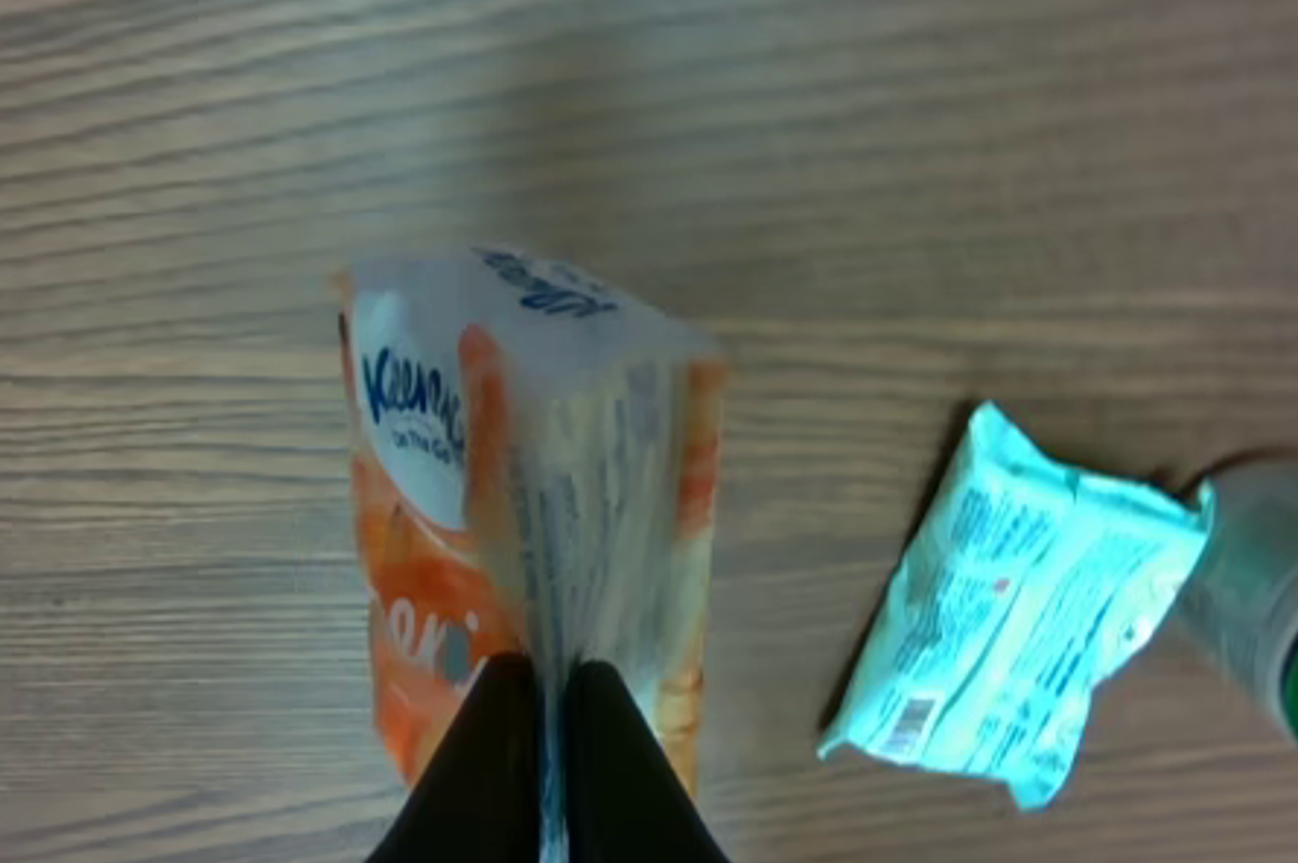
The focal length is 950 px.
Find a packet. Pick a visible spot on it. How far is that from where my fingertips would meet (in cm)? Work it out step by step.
Where the fingertips would meet: at (560, 705), depth ≈ 9.5 cm
Packet: at (1054, 552), depth ≈ 27.0 cm
Ahead = object depth - fingertip depth = 27.0 - 9.5 = 17.5 cm
Right of the fingertips ≈ 14.1 cm
Down from the fingertips ≈ 2.1 cm
Total distance = sqrt(ahead^2 + right^2 + down^2) = sqrt(17.5^2 + 14.1^2 + 2.1^2) = 22.6 cm
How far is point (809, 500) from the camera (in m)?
0.292
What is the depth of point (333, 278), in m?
0.267
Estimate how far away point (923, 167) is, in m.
0.259
